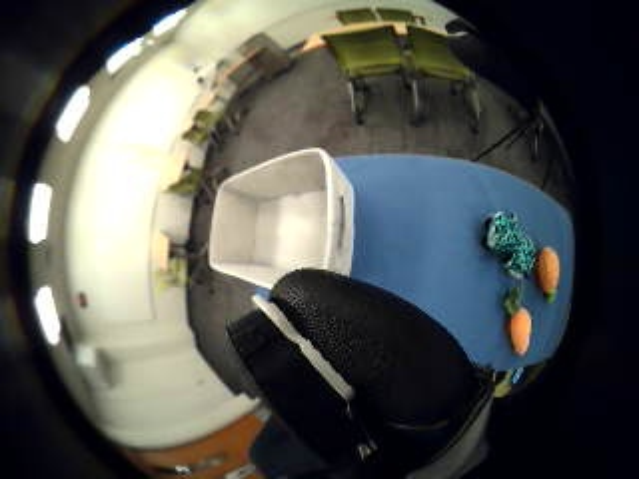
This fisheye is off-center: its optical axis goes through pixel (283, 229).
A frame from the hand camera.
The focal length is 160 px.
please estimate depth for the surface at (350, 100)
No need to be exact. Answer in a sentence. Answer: The surface at (350, 100) has a depth from the camera of 1.2 meters.
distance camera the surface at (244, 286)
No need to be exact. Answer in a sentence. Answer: Measured from the camera, the surface at (244, 286) is 1.7 meters away.
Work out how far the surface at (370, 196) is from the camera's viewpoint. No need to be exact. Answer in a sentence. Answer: The distance between the lens and the surface at (370, 196) is 0.3 meters.
